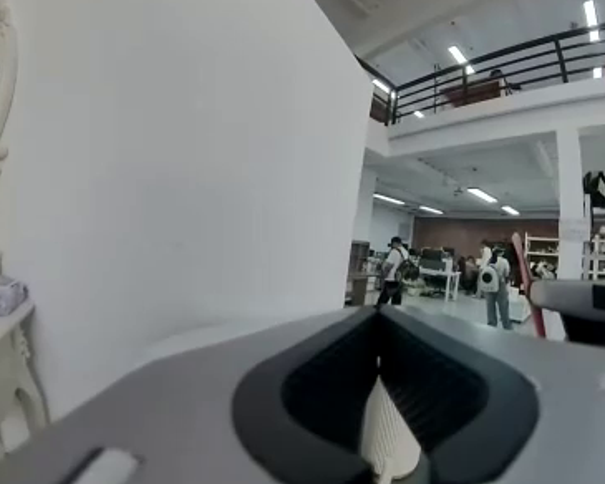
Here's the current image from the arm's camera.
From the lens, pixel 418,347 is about 8.4 cm away.
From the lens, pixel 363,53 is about 421.1 cm away.
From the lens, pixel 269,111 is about 96.8 cm away.
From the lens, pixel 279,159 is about 102.7 cm away.
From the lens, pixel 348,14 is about 421.2 cm away.
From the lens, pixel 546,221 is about 388.0 cm away.
